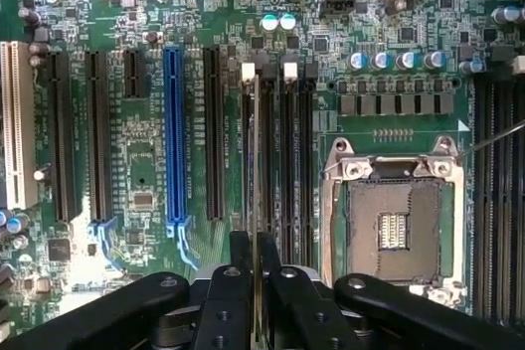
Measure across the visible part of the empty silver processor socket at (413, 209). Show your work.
True size ≈ 7.6 cm
Opposite edges: (323, 209), (464, 209)
Apparent size = 464 − 323 = 141 px
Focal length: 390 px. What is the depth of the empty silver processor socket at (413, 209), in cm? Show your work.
Distance from the camera = focal length × true size / apparent size = 390 × 7.6 / 141 = 21.0 cm
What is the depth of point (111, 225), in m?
0.207
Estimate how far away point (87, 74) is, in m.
0.199
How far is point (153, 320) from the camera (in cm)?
9.2
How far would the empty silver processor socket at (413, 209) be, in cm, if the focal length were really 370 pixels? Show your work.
Distance from the camera = focal length × true size / apparent size = 370 × 7.6 / 141 = 19.9 cm
